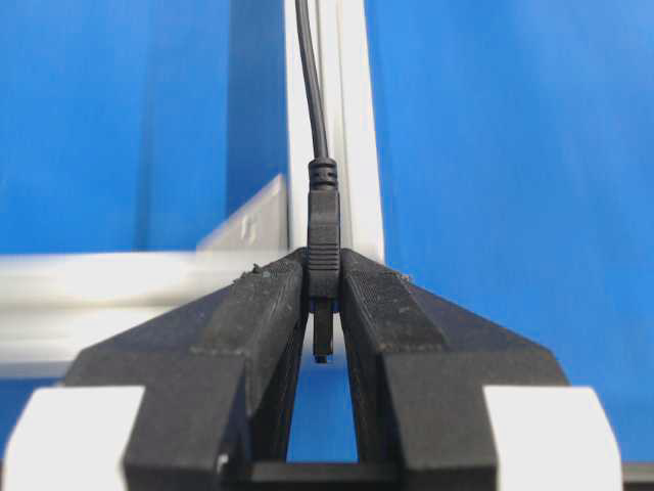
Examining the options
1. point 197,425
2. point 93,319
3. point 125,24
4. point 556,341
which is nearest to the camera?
point 197,425

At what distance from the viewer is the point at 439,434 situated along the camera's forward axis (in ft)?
0.209

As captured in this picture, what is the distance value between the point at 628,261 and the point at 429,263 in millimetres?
76

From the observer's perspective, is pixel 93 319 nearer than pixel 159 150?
Yes

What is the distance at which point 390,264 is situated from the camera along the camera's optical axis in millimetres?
235

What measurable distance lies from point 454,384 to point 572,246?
192 mm

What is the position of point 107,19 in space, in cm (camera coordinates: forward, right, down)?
(27.3, -8.7, -9.3)

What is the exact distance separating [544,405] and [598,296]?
0.187 metres

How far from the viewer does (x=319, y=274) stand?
14.2cm

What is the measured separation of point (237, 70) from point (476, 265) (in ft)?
0.405

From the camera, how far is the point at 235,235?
0.690ft

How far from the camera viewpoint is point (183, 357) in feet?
0.245

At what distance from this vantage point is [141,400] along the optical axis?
67 millimetres

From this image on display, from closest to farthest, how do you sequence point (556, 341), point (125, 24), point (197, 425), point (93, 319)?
point (197, 425), point (93, 319), point (556, 341), point (125, 24)

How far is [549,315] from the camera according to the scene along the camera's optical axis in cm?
23.1

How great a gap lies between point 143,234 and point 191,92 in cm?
6.4

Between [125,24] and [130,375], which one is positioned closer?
[130,375]

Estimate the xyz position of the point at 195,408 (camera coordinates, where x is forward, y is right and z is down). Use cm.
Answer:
(6.6, -1.2, 1.7)

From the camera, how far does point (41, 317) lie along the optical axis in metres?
0.194

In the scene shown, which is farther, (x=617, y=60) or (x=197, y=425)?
(x=617, y=60)

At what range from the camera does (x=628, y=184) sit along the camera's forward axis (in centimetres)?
25.6

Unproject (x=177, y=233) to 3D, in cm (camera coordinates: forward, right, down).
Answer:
(23.4, -5.0, -0.3)

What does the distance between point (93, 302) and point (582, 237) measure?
0.176m
